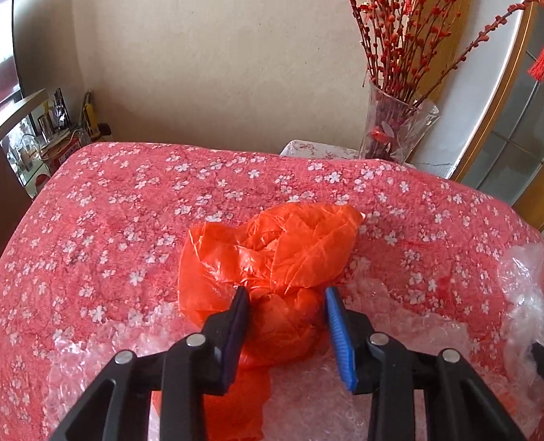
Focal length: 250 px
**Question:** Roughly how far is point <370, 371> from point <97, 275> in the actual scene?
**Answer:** 0.174m.

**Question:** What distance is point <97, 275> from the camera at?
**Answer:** 0.140m.

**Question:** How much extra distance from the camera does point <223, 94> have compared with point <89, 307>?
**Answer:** 0.547m.

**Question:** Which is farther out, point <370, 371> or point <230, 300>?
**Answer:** Point <230, 300>.

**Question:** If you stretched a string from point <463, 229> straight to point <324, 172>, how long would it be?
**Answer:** 0.146m.

